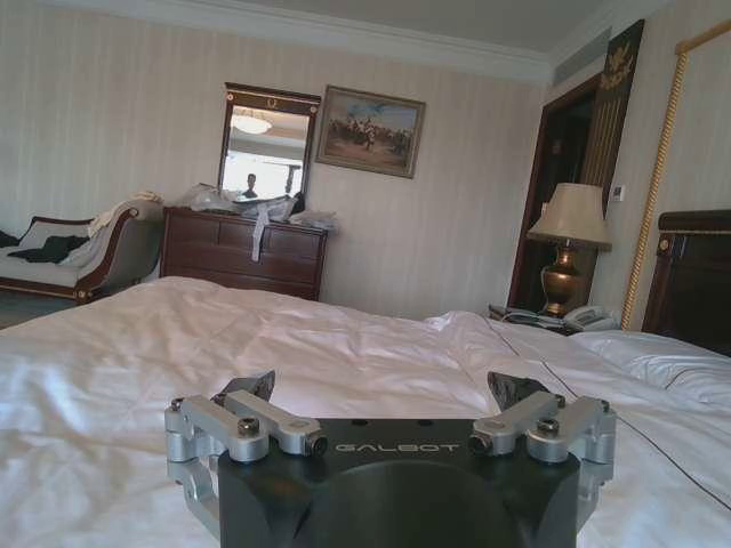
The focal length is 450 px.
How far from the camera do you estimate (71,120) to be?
3.518 meters

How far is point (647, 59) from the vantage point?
234.3cm

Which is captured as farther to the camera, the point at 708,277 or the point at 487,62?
the point at 487,62

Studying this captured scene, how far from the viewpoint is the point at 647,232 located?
2150 mm

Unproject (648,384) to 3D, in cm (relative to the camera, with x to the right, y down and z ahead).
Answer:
(62.8, 23.4, 96.5)

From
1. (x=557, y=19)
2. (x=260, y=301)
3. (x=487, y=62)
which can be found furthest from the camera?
(x=487, y=62)

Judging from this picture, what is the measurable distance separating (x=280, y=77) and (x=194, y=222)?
1372 millimetres

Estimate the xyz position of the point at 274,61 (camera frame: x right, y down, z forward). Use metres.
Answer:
(-0.679, -1.719, 3.530)

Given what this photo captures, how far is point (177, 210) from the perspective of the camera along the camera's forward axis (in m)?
3.170

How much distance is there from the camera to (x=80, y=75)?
3483 mm

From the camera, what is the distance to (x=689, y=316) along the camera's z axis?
175.8cm

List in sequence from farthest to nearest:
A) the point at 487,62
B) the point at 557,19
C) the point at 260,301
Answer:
1. the point at 487,62
2. the point at 557,19
3. the point at 260,301

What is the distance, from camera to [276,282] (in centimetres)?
324.2

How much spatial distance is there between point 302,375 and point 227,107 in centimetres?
314.3

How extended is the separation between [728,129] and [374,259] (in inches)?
95.99

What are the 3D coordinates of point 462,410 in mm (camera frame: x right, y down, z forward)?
(193, 253, 844)

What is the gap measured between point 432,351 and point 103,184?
3.375 meters

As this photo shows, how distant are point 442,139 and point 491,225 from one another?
2.684ft

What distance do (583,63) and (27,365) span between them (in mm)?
3560

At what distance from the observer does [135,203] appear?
2932 mm

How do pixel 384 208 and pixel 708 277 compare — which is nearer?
pixel 708 277

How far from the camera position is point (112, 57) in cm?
347.8
